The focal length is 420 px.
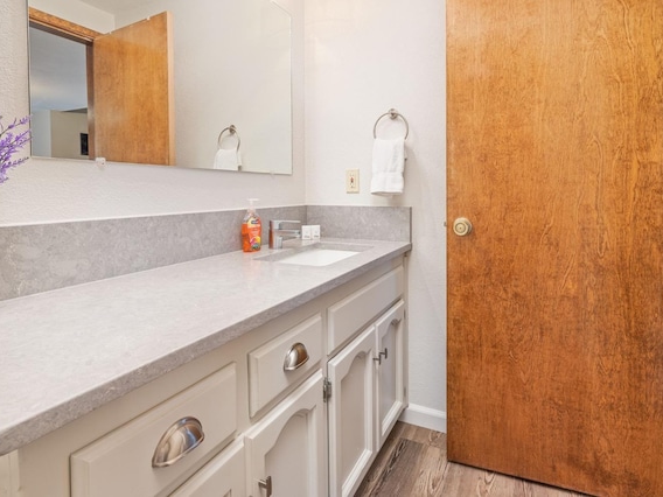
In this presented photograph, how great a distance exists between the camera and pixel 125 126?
44.8 inches

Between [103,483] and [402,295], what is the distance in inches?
54.2

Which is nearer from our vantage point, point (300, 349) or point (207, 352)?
point (207, 352)

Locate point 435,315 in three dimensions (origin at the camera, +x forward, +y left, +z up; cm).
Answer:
(179, -45, -29)

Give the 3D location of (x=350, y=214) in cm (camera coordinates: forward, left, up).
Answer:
(190, -9, 16)

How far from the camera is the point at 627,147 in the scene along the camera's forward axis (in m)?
1.29

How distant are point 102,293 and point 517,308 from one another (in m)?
1.28

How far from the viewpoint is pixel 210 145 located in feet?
4.82

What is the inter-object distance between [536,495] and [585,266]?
0.80 m

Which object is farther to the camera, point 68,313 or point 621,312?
point 621,312

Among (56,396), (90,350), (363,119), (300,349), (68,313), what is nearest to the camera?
(56,396)

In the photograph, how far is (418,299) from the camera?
5.95ft

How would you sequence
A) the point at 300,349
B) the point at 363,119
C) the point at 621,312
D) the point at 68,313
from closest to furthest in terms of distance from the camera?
the point at 68,313 < the point at 300,349 < the point at 621,312 < the point at 363,119

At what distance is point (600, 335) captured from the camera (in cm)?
136

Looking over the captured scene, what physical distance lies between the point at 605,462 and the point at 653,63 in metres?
1.27

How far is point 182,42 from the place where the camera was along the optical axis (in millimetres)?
1342

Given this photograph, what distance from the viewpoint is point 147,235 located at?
119 centimetres

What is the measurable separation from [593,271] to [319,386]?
969mm

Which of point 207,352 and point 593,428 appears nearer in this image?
point 207,352

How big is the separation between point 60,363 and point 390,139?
1.49 m

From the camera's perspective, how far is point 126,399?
21.8 inches

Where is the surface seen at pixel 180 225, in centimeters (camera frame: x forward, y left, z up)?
(130, 46, 7)

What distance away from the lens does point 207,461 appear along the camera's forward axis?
69 cm
